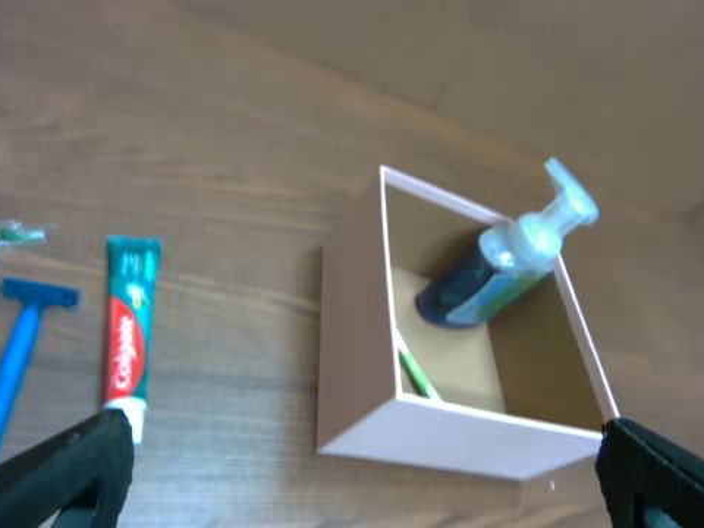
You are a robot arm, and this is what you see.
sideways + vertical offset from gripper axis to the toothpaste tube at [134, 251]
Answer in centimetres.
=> It's 16.0 centimetres left and 6.2 centimetres down.
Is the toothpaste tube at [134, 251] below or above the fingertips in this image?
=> The toothpaste tube at [134, 251] appears above the fingertips in the image.
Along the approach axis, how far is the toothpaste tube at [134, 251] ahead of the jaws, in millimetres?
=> Approximately 224 millimetres.
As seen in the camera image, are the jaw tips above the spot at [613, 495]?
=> Yes.
